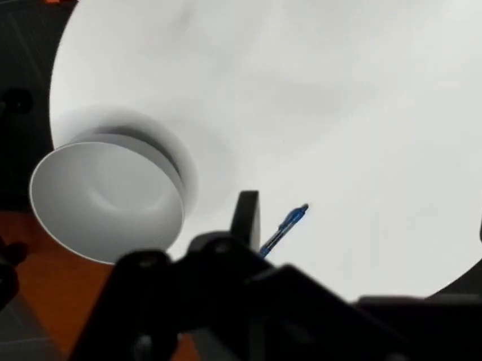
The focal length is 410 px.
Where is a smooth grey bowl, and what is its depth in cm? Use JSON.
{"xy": [107, 199], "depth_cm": 53.5}
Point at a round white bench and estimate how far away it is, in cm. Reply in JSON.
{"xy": [390, 101], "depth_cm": 48.4}
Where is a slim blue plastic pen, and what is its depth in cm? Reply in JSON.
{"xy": [284, 229], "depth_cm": 56.2}
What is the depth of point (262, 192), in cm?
53.8
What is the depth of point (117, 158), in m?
0.508
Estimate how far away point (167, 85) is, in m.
0.470
